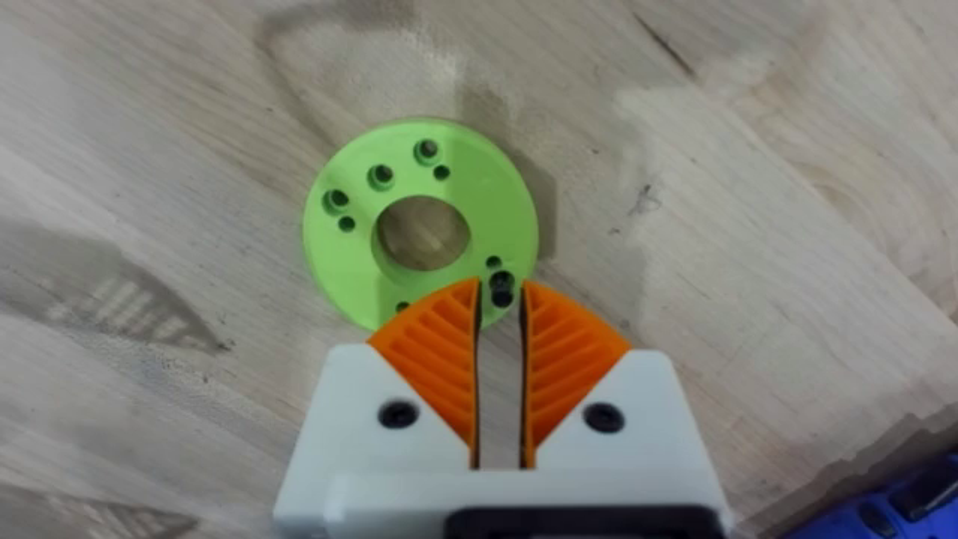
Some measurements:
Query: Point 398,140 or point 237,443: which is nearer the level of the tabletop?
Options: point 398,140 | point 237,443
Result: point 237,443
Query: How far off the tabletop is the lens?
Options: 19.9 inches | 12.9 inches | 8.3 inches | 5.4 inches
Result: 8.3 inches
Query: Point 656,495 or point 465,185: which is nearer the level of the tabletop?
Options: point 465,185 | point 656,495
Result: point 465,185
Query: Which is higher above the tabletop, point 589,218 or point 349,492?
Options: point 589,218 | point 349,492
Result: point 349,492
